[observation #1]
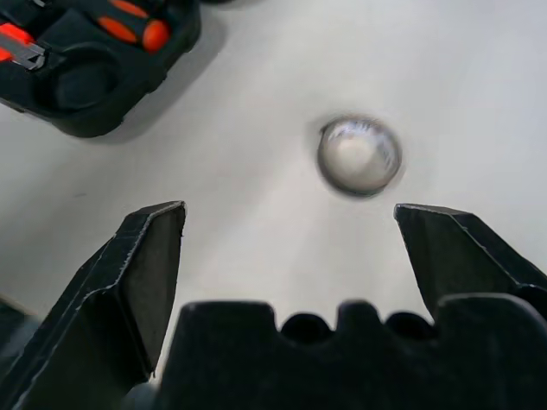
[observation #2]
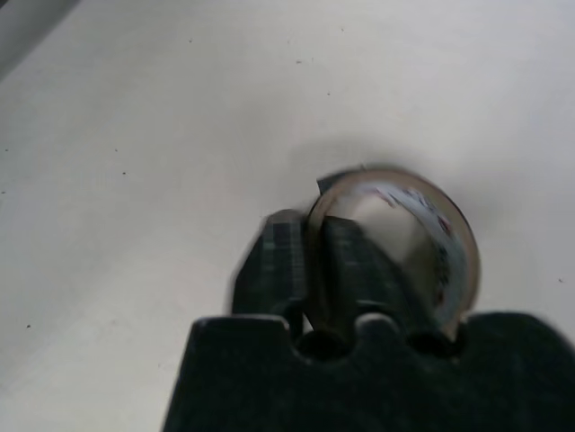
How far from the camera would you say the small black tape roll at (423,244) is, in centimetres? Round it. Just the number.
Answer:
12
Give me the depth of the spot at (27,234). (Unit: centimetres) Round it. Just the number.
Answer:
11
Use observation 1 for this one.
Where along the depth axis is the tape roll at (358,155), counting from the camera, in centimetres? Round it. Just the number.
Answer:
22
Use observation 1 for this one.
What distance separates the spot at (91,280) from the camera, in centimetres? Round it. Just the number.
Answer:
6
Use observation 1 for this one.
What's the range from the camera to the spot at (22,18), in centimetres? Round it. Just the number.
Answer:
24
